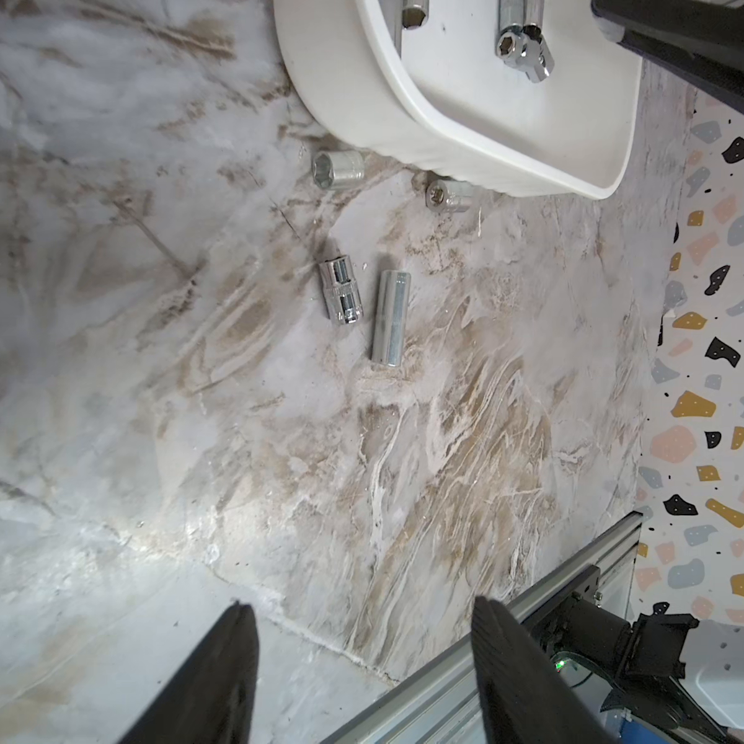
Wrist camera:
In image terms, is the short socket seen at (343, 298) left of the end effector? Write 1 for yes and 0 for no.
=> 1
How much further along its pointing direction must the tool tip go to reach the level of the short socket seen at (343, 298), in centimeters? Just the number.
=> 13.2
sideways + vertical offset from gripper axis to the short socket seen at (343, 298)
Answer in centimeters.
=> left 1.1; up 3.4
